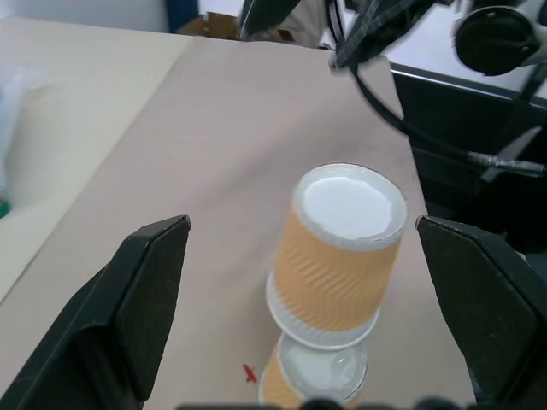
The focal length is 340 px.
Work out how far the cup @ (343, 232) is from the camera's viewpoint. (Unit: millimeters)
141 millimeters.
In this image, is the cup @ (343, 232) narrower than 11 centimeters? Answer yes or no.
Yes.
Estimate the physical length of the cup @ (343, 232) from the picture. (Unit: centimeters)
9.8 centimeters.
